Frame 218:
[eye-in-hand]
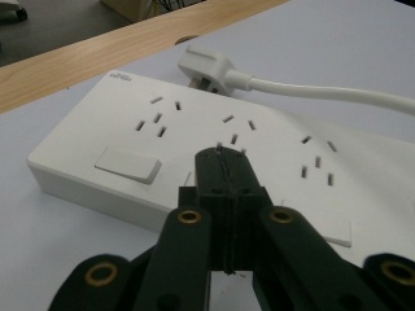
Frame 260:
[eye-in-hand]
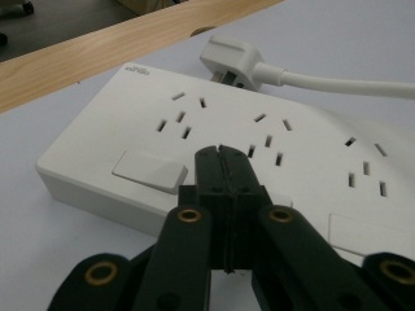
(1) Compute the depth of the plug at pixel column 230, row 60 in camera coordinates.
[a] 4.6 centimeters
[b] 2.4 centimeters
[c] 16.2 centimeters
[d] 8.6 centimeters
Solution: c
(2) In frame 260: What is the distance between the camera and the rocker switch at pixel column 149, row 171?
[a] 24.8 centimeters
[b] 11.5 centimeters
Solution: b
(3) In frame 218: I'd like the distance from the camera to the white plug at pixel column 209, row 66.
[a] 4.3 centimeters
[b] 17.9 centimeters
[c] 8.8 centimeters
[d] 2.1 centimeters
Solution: b
